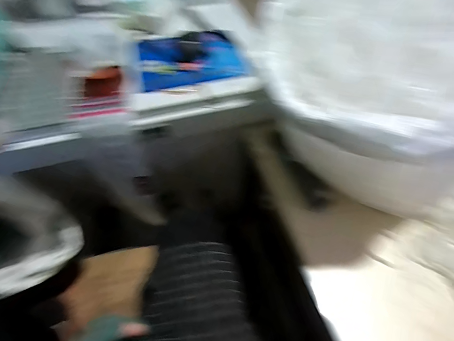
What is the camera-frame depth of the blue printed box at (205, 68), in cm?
63.2
